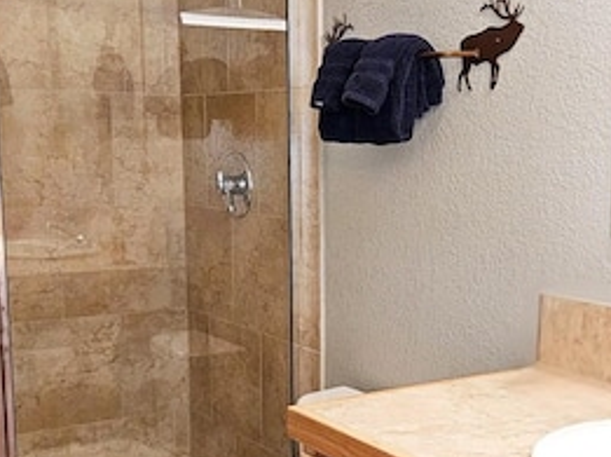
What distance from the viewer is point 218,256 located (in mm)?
3077

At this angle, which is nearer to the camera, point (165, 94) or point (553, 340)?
point (553, 340)

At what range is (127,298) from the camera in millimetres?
3114

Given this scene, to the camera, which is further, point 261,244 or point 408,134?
point 261,244

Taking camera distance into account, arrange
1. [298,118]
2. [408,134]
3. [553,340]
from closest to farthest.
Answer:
1. [553,340]
2. [408,134]
3. [298,118]

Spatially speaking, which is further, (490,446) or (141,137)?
(141,137)

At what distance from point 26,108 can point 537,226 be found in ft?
4.98

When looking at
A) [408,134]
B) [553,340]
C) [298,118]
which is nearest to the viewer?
[553,340]

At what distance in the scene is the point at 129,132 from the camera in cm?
306

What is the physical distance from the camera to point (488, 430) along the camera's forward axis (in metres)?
1.48

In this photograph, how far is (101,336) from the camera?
3.07 metres

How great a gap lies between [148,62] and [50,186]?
18.4 inches

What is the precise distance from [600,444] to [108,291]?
1958 millimetres

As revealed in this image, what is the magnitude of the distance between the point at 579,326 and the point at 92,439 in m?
1.78

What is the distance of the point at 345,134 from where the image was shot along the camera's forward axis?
7.46ft

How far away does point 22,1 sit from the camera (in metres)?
2.71

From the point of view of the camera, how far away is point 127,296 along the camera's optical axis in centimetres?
311

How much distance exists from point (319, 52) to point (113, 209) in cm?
81

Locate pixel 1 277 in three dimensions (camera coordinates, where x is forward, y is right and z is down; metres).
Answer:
(2.57, -0.75, 0.13)

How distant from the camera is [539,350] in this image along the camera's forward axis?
1902mm

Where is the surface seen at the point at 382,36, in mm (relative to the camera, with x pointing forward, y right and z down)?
(2376, 183, -445)

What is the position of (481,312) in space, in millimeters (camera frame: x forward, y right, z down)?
(2102, 373, 179)

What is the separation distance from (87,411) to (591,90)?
189cm
